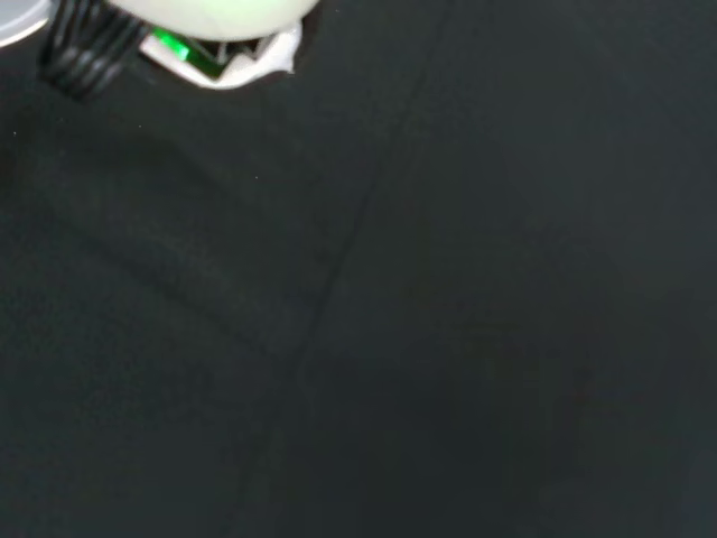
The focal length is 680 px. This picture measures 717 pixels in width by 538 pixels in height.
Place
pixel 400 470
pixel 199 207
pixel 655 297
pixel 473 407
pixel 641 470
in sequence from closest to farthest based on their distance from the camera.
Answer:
1. pixel 199 207
2. pixel 400 470
3. pixel 473 407
4. pixel 641 470
5. pixel 655 297

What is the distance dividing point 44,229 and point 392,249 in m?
0.199

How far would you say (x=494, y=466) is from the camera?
0.438 metres

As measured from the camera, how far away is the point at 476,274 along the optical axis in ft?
1.525

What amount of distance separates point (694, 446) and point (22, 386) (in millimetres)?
516

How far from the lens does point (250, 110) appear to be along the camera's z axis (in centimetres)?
38.3

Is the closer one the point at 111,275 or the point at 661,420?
the point at 111,275

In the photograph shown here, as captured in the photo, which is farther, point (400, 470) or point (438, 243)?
point (438, 243)

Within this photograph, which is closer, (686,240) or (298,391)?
(298,391)

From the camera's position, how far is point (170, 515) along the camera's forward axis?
1.029 ft

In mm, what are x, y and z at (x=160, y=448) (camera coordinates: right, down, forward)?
(-92, 82, 317)

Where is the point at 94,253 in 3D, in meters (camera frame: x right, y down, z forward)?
(-0.123, -0.007, 0.317)

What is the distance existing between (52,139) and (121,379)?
0.375 feet

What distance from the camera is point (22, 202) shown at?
0.303 metres

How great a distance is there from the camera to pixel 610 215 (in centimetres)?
57.3

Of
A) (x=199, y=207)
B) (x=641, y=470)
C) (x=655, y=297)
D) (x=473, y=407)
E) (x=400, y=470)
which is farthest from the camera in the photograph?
(x=655, y=297)

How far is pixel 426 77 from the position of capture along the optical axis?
1.555ft

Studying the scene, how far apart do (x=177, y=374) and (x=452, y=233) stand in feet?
0.692

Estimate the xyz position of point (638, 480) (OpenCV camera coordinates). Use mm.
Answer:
(209, 159, 522)

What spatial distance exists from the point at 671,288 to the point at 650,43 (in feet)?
0.811

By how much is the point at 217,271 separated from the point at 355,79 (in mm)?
164

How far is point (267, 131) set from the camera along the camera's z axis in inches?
15.23

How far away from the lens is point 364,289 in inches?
15.96
